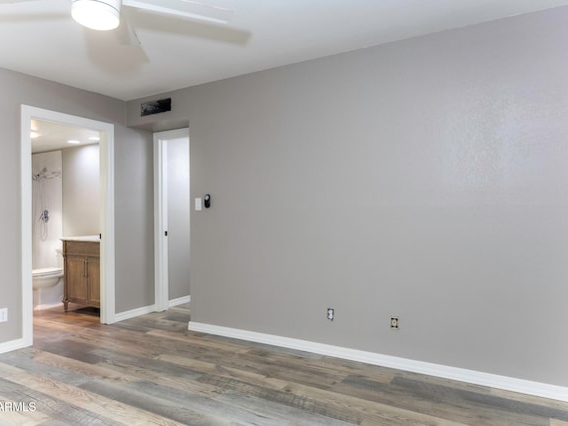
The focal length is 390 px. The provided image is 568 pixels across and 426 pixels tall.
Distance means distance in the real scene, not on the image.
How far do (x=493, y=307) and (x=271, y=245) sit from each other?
182 centimetres

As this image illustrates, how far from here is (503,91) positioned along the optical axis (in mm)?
2602

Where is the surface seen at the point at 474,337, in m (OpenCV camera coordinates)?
(1.32, 0.87, 2.68)

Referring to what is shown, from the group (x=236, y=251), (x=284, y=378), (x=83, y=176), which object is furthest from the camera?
(x=83, y=176)

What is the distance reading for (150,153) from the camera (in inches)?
187

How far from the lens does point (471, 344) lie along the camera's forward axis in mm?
2692

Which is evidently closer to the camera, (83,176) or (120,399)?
(120,399)

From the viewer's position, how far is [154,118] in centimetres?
427

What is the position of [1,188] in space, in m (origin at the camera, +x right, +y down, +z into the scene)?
(-2.45, -0.22, 3.35)

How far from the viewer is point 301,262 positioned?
11.1ft

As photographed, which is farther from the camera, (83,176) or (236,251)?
(83,176)

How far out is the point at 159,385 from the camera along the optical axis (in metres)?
2.67

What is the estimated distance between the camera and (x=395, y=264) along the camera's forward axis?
296 cm

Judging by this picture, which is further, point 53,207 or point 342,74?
point 53,207

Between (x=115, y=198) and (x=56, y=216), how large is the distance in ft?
7.37

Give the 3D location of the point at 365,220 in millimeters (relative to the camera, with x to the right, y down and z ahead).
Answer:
(652, 64, 3077)

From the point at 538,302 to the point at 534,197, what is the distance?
0.69 meters

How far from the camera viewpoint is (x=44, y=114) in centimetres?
368

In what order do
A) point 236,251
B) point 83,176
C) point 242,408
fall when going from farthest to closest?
point 83,176, point 236,251, point 242,408

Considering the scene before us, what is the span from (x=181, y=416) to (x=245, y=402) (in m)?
0.39

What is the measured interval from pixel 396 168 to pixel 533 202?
0.92m

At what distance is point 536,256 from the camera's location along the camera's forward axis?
99.0 inches

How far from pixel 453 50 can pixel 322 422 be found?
2613 millimetres
